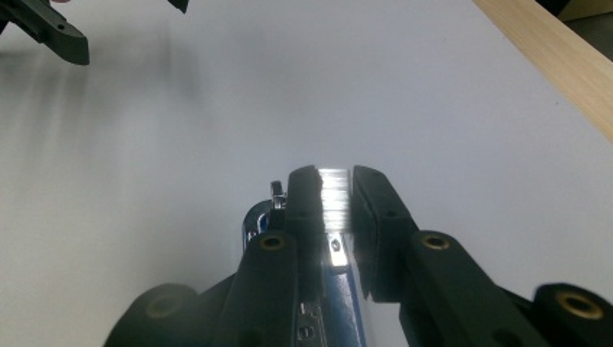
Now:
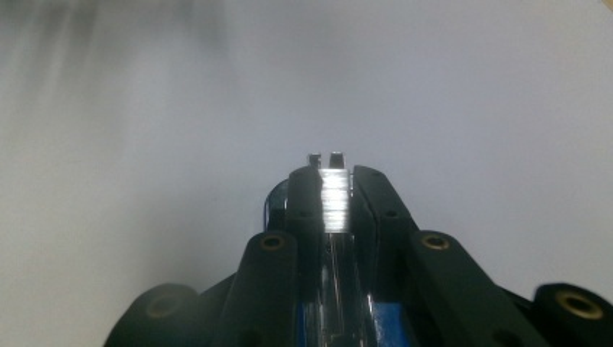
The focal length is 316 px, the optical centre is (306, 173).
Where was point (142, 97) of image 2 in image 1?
[133, 146]
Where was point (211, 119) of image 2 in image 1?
[194, 159]
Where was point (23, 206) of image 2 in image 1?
[35, 248]
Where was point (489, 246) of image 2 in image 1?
hidden
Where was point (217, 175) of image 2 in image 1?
[202, 205]
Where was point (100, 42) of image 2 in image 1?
[92, 102]
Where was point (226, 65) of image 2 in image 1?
[203, 112]
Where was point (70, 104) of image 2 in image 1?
[69, 158]
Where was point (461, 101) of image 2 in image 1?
[401, 125]
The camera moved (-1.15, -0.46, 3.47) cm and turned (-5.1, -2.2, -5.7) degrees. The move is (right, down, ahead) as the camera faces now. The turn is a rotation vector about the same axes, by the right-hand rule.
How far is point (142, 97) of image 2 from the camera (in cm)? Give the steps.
In image 1: (133, 146)
Lens distortion: small
Corrected for the turn = (133, 146) rotated by (5.1, 2.2, 5.7) degrees = (151, 102)
Parallax in x = 151 - 142 = 9 px, too small to triangulate
Estimated depth ~ 20.0 cm
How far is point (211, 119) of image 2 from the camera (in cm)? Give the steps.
In image 1: (194, 159)
Lens distortion: small
Corrected for the turn = (194, 159) rotated by (5.1, 2.2, 5.7) degrees = (210, 121)
Parallax in y = 121 - 119 = 2 px, too small to triangulate
Estimated depth ~ 18.9 cm
